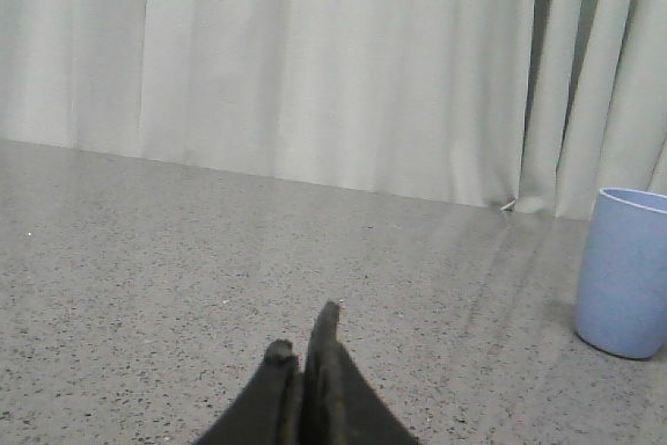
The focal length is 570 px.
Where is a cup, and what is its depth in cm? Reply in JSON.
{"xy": [635, 275], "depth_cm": 36.9}
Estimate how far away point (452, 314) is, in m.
0.42
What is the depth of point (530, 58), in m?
0.72
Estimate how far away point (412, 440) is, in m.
0.08
